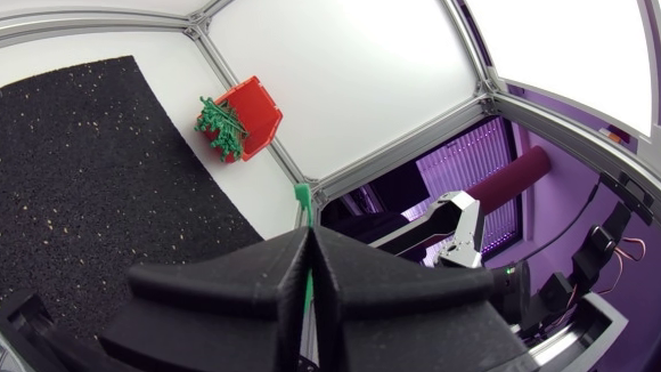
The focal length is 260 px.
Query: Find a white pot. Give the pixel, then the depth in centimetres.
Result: I don't see the white pot anywhere in the frame.
Query: Find which of the point at 365,192 and the point at 272,129 lies farther from the camera. Answer in a sentence.
Result: The point at 365,192 is the more distant one.
Query: Give me the direct distance from the point at 303,38 to the point at 277,216. Tell me briefly.
Result: Straight line: 53.0 cm.
